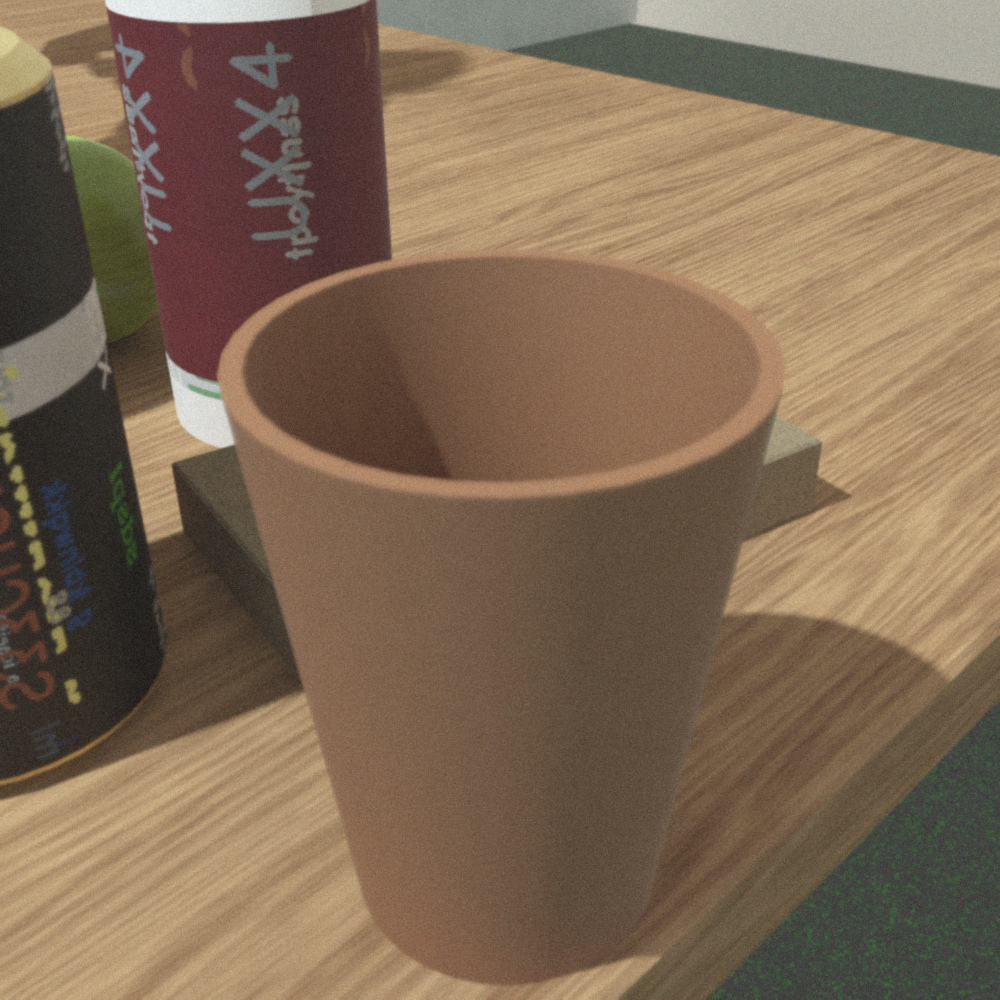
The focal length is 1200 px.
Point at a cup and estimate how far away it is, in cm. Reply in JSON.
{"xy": [497, 603], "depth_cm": 13.3}
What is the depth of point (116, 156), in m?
0.356
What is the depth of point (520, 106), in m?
0.621
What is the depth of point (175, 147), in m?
0.280
